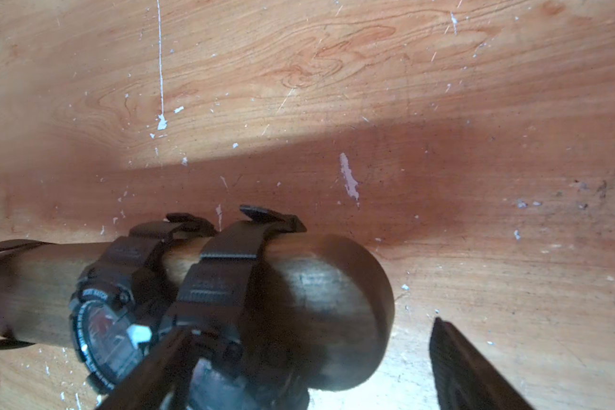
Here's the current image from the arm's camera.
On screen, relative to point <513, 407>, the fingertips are higher.
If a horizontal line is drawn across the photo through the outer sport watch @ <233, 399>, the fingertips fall above it.
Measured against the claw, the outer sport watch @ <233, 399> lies left.
